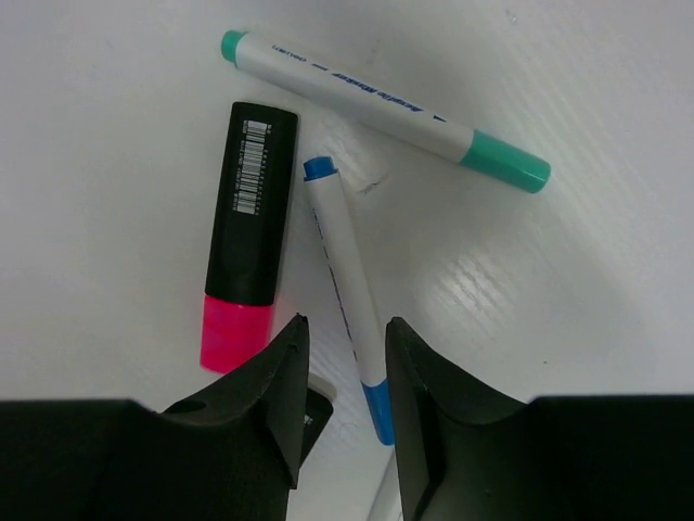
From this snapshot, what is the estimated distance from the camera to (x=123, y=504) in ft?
0.12

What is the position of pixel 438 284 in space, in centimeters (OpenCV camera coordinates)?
(3.3, 0.8, 17.0)

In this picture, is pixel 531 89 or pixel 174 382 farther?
pixel 174 382

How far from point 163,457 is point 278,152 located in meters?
0.12

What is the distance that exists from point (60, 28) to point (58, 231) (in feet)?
0.26

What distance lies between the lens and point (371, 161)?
6.27 inches

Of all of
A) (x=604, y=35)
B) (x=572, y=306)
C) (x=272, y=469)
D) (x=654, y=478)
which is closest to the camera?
(x=654, y=478)

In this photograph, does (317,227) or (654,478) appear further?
(317,227)

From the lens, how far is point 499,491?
0.05 meters

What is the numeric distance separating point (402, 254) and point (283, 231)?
0.154 ft

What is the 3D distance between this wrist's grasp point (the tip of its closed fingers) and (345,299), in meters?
0.02

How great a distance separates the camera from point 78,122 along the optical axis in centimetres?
16.4

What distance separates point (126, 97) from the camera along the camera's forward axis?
16.0 cm

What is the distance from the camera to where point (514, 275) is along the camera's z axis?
167 mm

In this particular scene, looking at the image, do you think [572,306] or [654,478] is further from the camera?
[572,306]

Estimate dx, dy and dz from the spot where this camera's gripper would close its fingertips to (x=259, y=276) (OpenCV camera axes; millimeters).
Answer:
(-33, -18, 11)

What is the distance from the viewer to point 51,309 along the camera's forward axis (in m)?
0.19

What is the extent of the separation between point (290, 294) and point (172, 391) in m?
0.07

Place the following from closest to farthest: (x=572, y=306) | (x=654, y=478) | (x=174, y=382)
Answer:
(x=654, y=478) < (x=572, y=306) < (x=174, y=382)

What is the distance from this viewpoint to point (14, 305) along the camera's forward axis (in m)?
0.19

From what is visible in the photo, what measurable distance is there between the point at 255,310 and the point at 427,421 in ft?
0.34

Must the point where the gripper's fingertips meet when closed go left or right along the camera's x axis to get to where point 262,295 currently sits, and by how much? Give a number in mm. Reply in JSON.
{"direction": "left", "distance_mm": 32}

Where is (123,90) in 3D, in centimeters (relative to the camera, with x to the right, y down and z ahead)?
(-8.7, -6.6, 15.9)

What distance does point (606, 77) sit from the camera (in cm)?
14.6

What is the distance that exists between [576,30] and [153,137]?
15.7 centimetres

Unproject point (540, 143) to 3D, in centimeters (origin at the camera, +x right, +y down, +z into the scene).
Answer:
(6.7, -4.4, 15.3)

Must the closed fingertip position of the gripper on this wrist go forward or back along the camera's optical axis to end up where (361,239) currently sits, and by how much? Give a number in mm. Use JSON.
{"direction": "forward", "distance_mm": 19}
